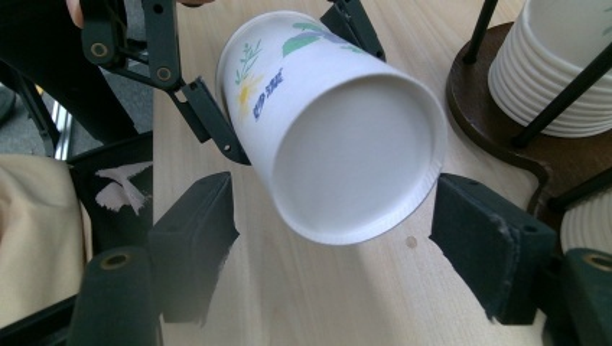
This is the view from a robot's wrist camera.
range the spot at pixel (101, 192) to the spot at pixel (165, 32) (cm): 26
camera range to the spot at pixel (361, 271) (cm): 17
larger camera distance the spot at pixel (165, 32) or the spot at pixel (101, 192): spot at pixel (101, 192)
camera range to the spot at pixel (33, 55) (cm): 31
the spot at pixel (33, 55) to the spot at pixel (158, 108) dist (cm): 19
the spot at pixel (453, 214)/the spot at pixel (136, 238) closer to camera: spot at pixel (453, 214)
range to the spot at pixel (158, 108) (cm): 24
